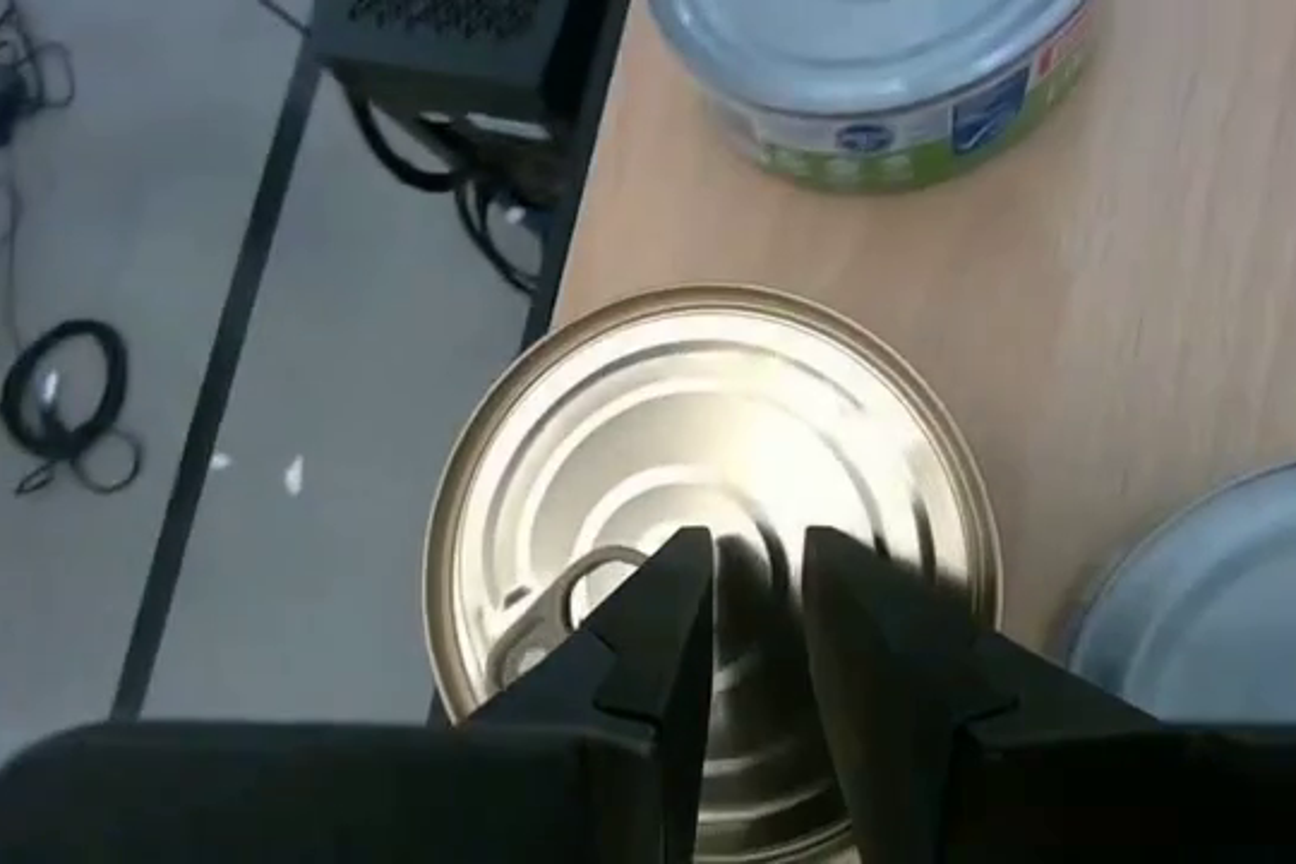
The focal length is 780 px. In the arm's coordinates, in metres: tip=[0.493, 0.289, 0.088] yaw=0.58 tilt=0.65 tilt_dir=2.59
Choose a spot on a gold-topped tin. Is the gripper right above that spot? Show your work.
Gold-topped tin: pixel (714, 493)
Going straight down, the gripper lands at: (757, 574)
Offset right in the picture: about -0.005 m
Offset up in the picture: about 0.012 m
Picture right, in the arm's axes = (cos(yaw), sin(yaw)) = (cos(0.58), sin(0.58)) = (0.836, 0.548)
Picture up, in the arm's axes = (-sin(yaw), cos(yaw)) = (-0.548, 0.836)
Move = offset right * picture right + offset up * picture up = -0.005 * (0.836, 0.548) + 0.012 * (-0.548, 0.836) = (-0.011, 0.007) m
Target = tip + move = (0.493, 0.289) + (-0.011, 0.007) = (0.482, 0.296) m
Distance to move = sqrt((-0.011)^2 + 0.007^2) = 0.013 m
Lined up (within 0.02 m)? 0.013 < 0.02, so yes
